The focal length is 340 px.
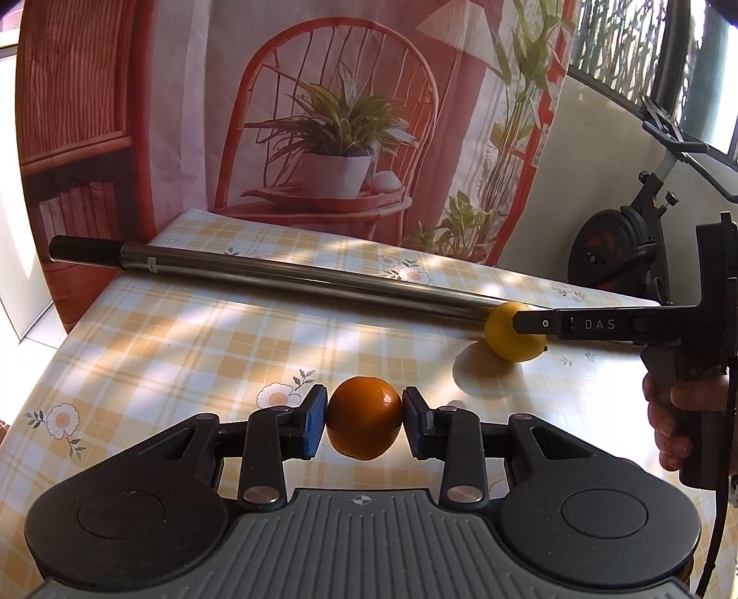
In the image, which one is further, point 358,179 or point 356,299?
point 358,179

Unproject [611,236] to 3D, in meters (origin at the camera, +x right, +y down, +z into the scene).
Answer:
(0.999, -0.302, 1.099)

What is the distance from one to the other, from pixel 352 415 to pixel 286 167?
0.505 metres

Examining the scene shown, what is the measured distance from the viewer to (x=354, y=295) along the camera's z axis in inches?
12.90

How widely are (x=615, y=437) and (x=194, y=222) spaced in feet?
1.853

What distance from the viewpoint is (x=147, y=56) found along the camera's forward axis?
289 millimetres

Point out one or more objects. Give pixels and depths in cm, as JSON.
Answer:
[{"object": "orange", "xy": [365, 423], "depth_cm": 12.9}]

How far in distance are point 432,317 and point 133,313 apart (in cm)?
29.0

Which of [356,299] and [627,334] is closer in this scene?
[627,334]

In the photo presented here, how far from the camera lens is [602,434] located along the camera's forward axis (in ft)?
0.833

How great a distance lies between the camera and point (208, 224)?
0.427 metres

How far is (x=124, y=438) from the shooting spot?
177mm

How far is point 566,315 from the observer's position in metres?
0.209

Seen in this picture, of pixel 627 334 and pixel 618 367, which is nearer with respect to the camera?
pixel 627 334

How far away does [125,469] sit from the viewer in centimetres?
5.9

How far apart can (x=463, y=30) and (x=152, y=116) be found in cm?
58.8

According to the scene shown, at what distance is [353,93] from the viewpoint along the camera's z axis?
1.636ft

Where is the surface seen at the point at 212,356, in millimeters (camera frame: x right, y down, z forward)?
(-118, 35, 252)
